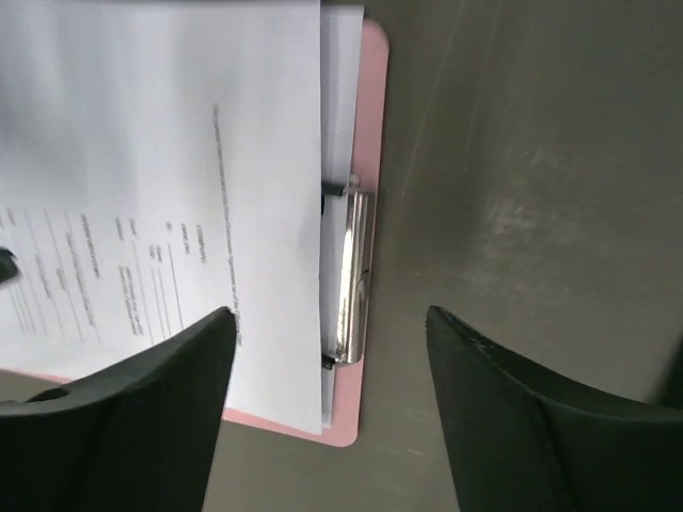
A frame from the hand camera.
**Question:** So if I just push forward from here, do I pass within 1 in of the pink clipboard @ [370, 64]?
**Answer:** no

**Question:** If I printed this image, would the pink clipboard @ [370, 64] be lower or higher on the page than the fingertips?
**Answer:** higher

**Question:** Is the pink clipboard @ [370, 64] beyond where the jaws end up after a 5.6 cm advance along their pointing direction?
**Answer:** yes

